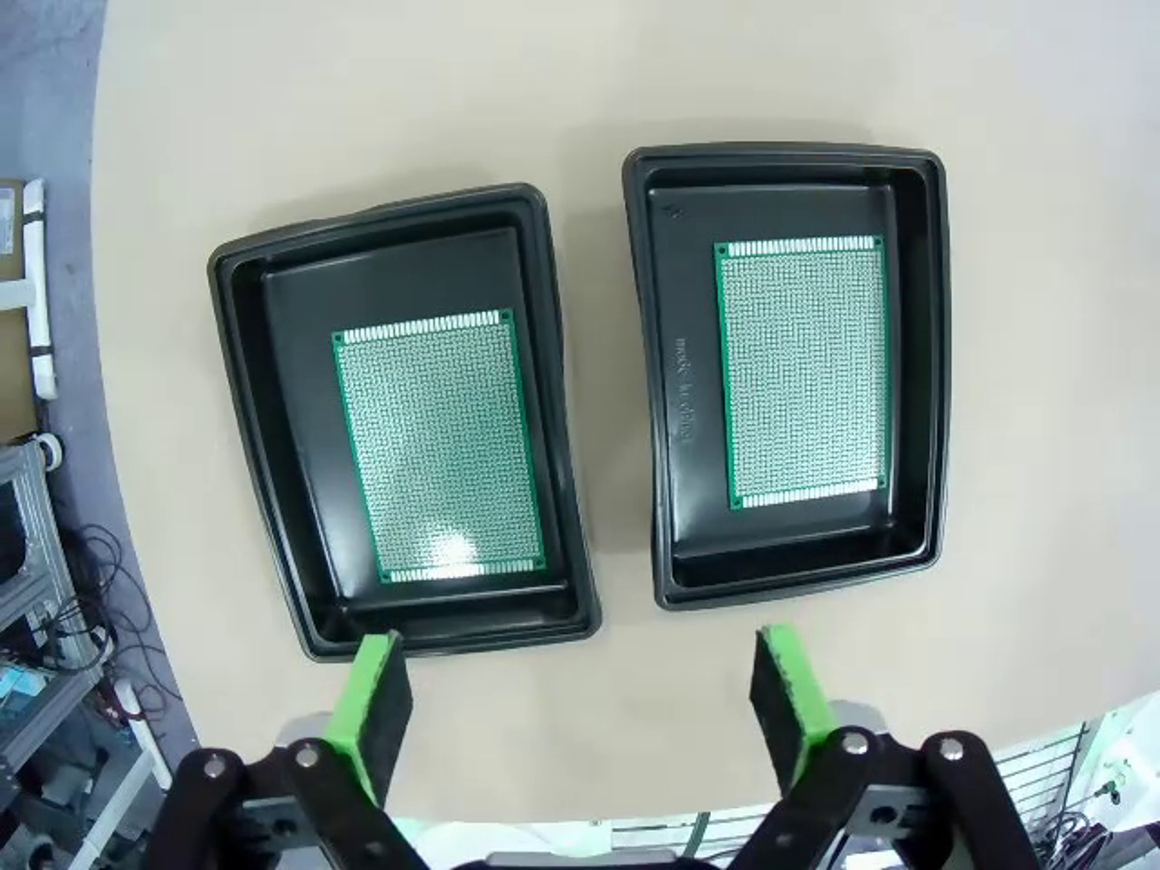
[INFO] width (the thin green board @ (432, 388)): 8.0 cm.
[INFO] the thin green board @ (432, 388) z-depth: 27.6 cm.
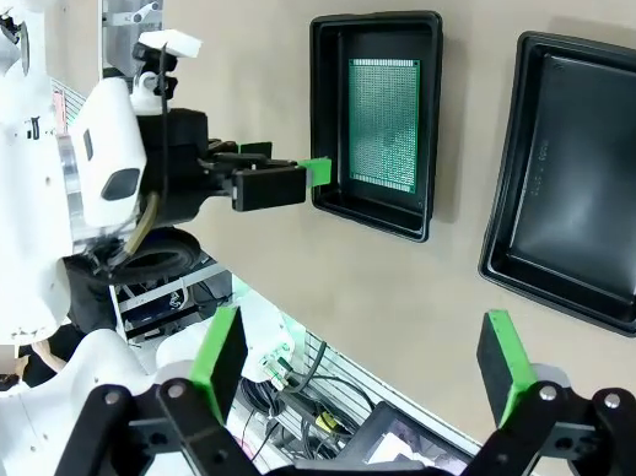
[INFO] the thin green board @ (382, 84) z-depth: 39.3 cm.
